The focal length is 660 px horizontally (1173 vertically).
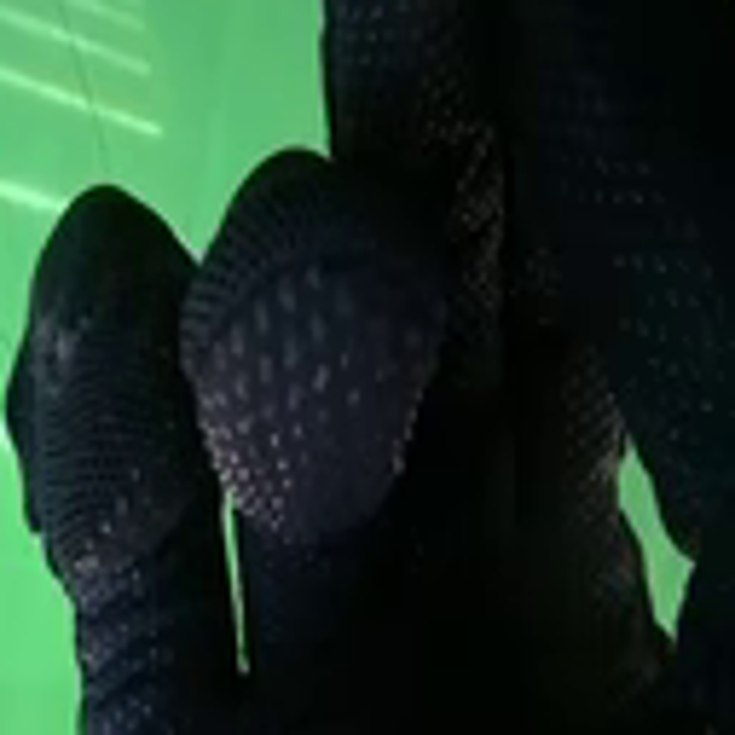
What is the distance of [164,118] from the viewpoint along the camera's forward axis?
679 millimetres

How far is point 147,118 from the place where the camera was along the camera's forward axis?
0.67m

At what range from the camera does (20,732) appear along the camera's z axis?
2.549ft

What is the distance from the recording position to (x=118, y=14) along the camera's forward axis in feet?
2.11

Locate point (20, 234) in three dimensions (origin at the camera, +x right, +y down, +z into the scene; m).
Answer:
(-0.360, -0.078, 0.656)

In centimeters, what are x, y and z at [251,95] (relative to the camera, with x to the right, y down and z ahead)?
(-12.7, -16.7, 70.4)

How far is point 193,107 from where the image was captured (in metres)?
0.69

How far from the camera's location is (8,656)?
29.55 inches

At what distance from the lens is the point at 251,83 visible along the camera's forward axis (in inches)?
27.52

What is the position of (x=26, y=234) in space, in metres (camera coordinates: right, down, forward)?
(-0.355, -0.078, 0.657)

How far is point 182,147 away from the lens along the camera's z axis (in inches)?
27.26

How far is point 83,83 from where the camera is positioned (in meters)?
0.65
